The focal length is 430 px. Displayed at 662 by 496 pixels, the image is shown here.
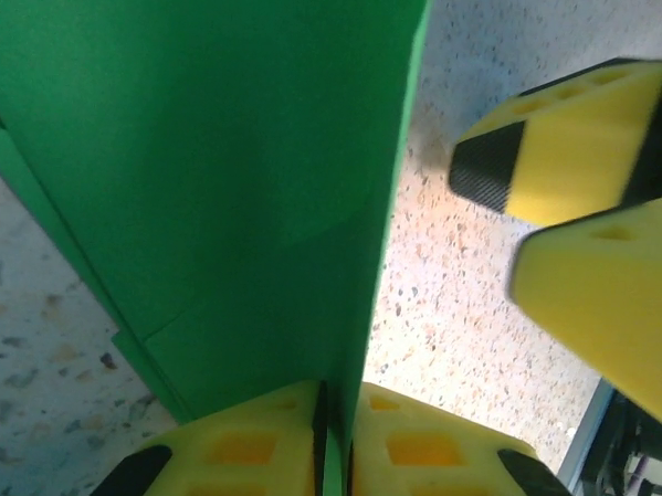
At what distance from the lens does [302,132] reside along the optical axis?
9.1 cm

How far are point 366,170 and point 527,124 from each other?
61 millimetres

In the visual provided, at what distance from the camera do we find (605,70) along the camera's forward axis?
132mm

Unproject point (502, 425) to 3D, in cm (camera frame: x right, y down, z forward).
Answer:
(8.1, 8.4, 20.4)

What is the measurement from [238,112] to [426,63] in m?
0.075

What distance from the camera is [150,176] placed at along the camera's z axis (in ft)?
0.257

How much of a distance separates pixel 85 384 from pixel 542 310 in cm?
8.3

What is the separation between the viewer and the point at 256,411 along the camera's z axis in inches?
2.93

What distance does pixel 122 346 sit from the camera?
0.259 feet

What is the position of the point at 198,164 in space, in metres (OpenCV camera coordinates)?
(-0.026, -0.017, 0.084)

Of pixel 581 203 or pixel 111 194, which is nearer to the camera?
pixel 111 194

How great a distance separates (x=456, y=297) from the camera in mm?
162

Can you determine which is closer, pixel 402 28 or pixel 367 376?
pixel 402 28

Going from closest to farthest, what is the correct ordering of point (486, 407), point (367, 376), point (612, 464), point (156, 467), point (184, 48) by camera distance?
1. point (156, 467)
2. point (184, 48)
3. point (367, 376)
4. point (486, 407)
5. point (612, 464)

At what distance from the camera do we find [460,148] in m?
0.127

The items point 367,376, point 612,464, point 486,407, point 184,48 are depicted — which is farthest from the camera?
point 612,464

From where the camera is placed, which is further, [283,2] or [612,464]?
[612,464]

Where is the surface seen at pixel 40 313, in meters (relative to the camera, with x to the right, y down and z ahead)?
(-0.048, 0.011, 0.070)

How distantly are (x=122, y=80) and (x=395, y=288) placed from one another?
93 millimetres

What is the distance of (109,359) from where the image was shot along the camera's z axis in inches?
3.07

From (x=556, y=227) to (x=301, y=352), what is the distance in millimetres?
57

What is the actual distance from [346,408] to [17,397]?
0.182ft

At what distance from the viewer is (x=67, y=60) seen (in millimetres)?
67
